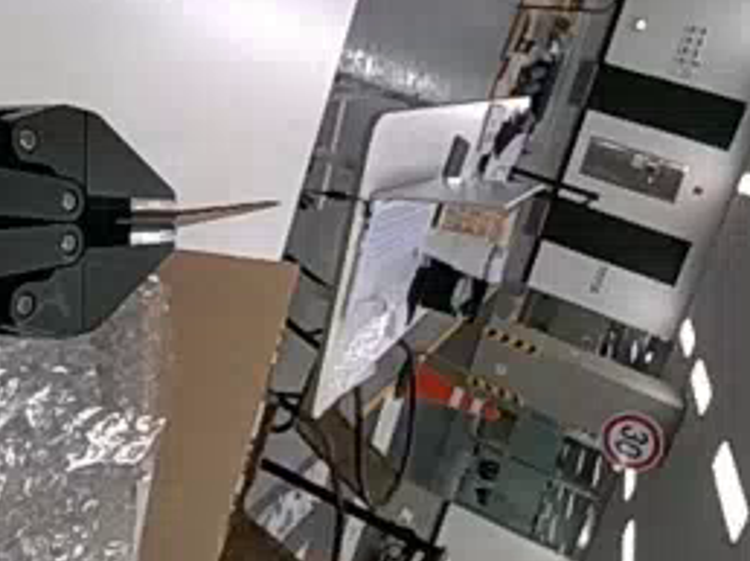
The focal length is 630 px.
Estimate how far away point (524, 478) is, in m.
10.614
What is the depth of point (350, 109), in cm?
247.1
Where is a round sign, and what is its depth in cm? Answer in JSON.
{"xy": [629, 431], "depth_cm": 463.6}
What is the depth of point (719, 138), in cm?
943.3
